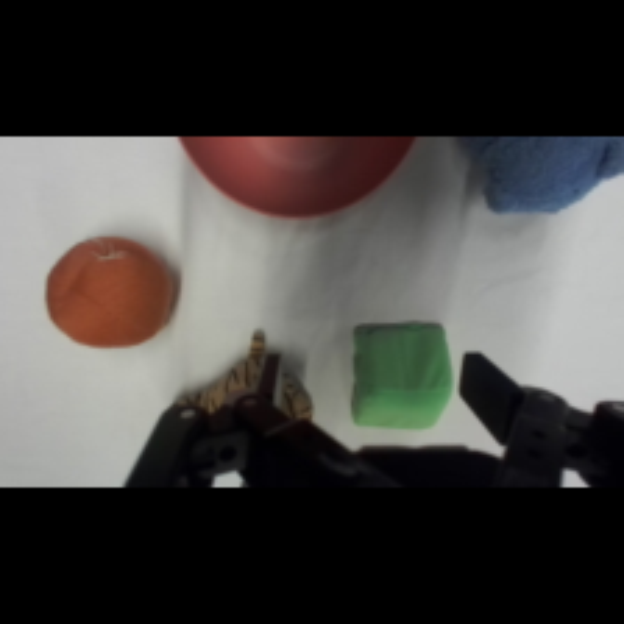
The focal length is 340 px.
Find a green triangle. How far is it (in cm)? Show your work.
Pixel: (402, 371)
Edge pixels: (402, 324), (402, 427)
Apparent size = 427 - 324 = 103 px
Actual size ≈ 9.3 cm
Depth = focal length × actual size / apparent size = 340 × 9.3 / 103 = 30.7 cm
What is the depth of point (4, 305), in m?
0.33
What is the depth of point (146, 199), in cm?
29.9
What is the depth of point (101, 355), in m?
0.34
